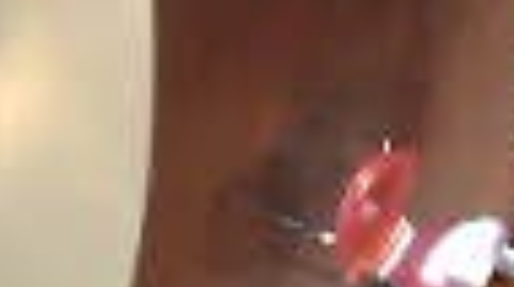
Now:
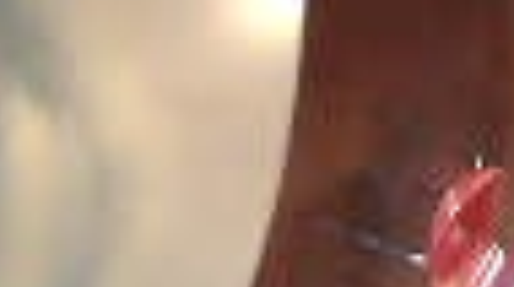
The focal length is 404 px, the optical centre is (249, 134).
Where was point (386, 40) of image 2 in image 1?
[304, 24]
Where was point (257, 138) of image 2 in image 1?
[108, 198]
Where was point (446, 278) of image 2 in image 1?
[356, 251]
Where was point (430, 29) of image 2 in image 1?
[348, 14]
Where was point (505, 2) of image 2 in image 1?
out of view
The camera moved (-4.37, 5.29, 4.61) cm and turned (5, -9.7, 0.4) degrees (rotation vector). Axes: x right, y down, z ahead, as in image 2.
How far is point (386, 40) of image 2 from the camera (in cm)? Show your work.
In image 1: (304, 24)
Lens distortion: too large to triangulate
Depth by eye ≈ 130.0 cm
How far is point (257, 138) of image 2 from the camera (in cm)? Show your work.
In image 1: (108, 198)
Lens distortion: too large to triangulate
Depth by eye ≈ 17.4 cm
